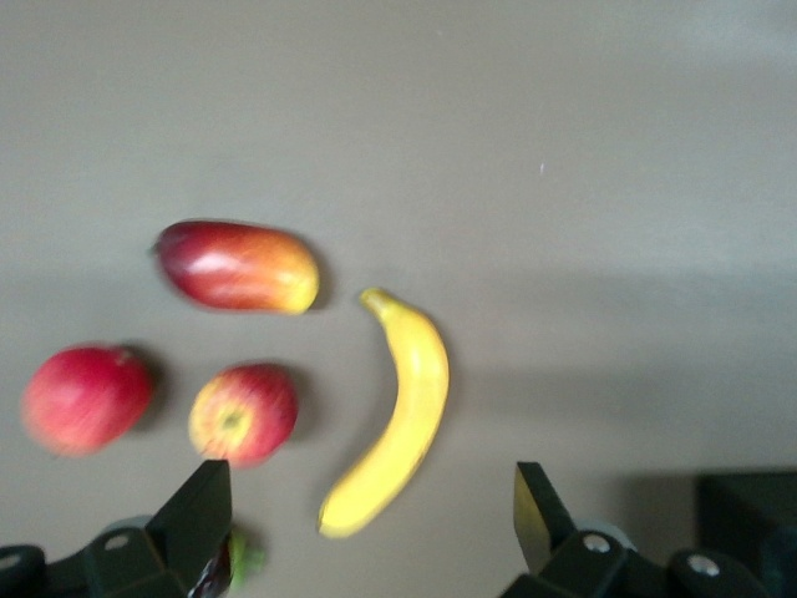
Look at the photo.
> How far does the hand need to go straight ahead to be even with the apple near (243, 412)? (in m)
0.16 metres
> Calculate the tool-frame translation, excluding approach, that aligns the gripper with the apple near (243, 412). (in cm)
10 centimetres left, 3 centimetres down
